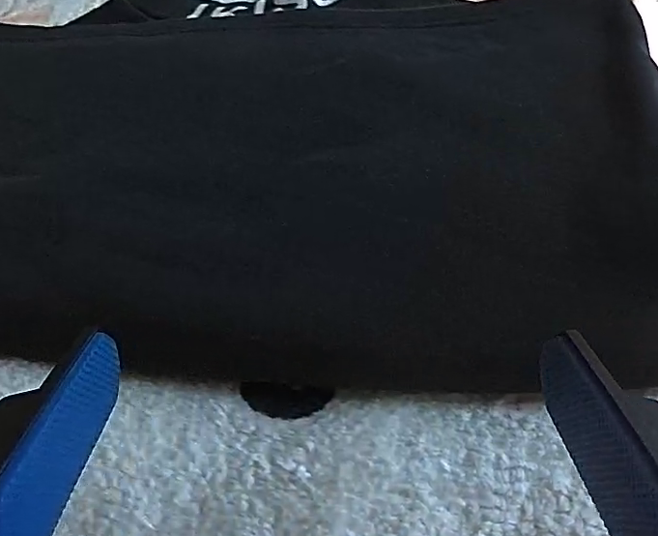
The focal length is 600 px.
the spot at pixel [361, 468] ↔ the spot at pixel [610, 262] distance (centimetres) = 10
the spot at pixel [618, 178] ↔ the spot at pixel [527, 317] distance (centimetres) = 7
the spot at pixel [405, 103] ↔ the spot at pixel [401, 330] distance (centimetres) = 10
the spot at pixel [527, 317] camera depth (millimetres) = 179
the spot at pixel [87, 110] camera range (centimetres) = 27
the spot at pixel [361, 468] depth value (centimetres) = 17
